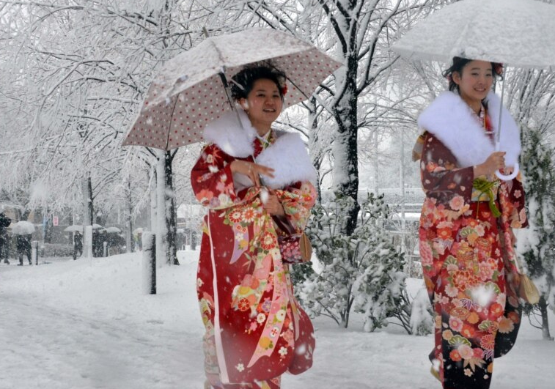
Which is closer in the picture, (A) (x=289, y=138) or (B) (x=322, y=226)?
(A) (x=289, y=138)

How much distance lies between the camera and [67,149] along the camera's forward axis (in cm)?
1241

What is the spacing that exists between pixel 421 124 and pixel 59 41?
8.63 meters

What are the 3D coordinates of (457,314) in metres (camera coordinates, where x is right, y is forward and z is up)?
(0.99, 3.20, -0.66)

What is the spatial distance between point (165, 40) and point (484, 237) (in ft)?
22.9

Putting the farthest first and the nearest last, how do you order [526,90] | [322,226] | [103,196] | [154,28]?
[103,196], [526,90], [154,28], [322,226]

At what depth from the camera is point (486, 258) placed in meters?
3.19

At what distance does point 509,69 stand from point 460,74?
7819 mm

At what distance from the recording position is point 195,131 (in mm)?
3399

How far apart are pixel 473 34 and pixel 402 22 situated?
5.51m

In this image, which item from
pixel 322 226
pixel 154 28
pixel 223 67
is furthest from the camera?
pixel 154 28

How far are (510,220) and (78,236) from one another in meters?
31.6

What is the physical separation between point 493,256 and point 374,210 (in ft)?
10.2

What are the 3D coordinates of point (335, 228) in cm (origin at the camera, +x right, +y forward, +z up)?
(62, 622, -36)

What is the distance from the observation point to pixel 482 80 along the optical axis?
3.21 meters

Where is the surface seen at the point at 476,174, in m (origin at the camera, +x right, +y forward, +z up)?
(1.06, 3.07, 0.10)

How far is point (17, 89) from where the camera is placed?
12.1 m

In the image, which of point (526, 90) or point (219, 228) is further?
point (526, 90)

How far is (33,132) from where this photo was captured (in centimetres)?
919

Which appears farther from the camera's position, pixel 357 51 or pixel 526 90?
pixel 526 90

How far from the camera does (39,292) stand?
11.5m

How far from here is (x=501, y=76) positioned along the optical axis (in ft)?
11.1

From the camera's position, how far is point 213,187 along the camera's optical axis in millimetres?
3026
